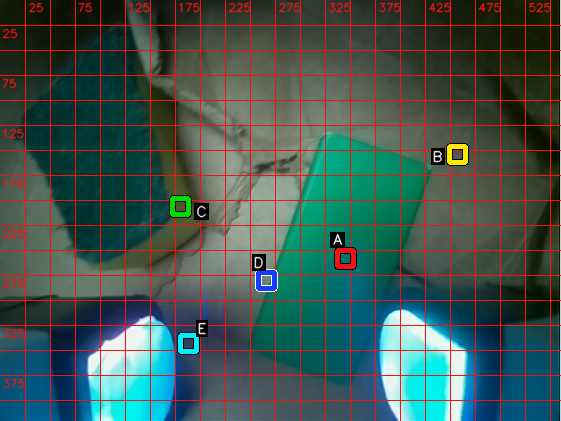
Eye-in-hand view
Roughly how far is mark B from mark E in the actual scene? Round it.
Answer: 10 centimeters
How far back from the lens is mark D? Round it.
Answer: 9 centimeters
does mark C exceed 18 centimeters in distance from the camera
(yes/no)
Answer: no
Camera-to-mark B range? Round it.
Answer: 9 centimeters
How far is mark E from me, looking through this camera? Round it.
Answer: 9 centimeters
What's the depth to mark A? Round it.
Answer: 7 centimeters
